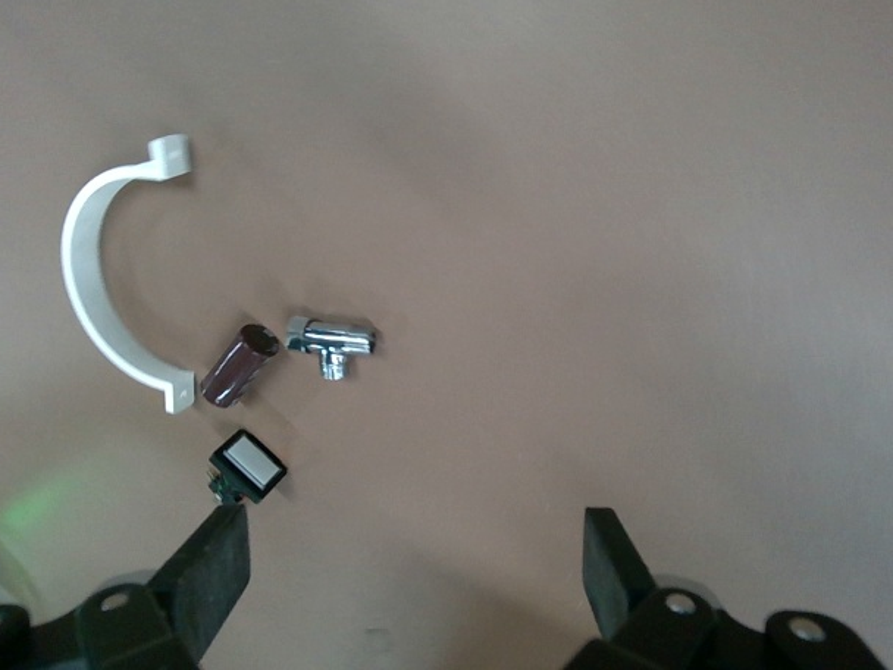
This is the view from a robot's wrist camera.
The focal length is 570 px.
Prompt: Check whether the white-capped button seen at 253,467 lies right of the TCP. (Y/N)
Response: N.

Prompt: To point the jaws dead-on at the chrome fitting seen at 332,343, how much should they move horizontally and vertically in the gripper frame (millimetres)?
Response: Left: 68 mm, up: 31 mm.

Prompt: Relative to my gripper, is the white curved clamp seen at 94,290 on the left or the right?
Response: Left.

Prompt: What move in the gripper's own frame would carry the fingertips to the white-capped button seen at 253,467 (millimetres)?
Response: Left: 137 mm, down: 67 mm, forward: 251 mm.

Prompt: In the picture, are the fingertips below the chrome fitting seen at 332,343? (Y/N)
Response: Y.

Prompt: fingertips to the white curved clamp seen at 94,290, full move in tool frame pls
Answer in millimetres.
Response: Left: 258 mm, up: 64 mm, forward: 267 mm.

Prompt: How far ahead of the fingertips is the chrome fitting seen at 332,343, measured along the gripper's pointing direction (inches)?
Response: 8.4 in.

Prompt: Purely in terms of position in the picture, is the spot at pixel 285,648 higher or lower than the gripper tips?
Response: Lower.

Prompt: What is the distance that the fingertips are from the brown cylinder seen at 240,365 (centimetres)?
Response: 26.7 cm.

